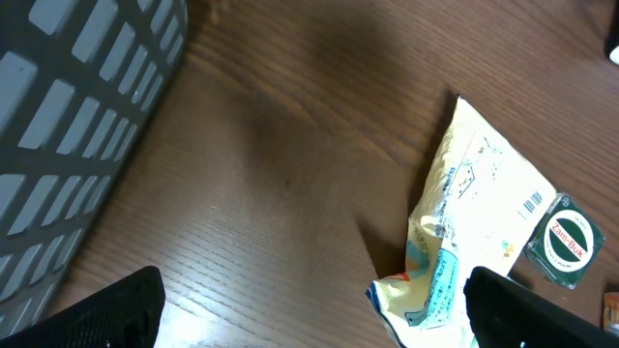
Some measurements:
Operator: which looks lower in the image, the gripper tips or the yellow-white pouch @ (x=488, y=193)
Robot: the gripper tips
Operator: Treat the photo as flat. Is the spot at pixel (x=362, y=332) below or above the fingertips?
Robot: below
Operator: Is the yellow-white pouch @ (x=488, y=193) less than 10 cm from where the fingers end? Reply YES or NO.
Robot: NO
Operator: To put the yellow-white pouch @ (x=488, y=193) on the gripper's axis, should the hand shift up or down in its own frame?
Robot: down
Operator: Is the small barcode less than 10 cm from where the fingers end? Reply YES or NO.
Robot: NO
